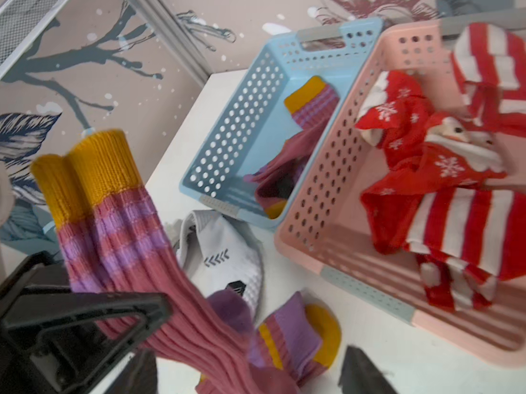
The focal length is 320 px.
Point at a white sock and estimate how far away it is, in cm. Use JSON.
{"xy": [230, 258], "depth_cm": 44.5}
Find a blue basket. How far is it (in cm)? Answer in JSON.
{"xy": [252, 129], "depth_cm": 55.8}
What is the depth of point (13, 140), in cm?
59.5
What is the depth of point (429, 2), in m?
0.455
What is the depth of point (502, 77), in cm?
29.6
